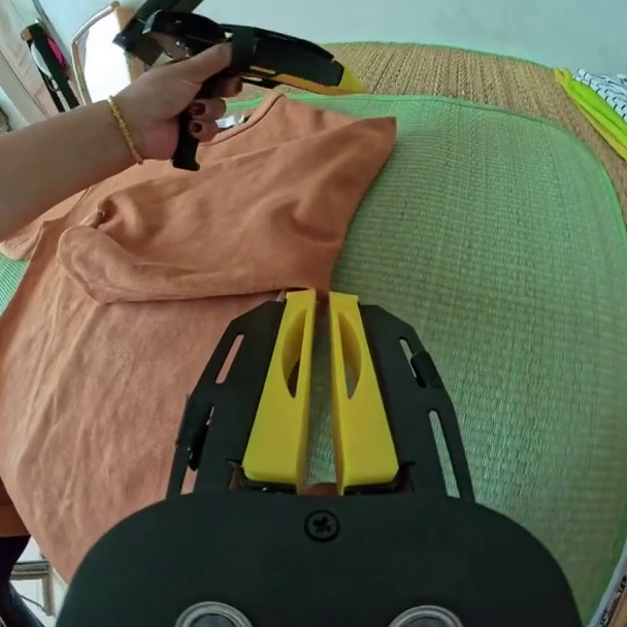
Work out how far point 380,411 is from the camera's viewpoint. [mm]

73 mm

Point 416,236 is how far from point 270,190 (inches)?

6.1 in

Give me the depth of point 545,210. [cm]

21.8 cm

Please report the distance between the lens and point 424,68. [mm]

384 mm

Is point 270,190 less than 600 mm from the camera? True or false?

true

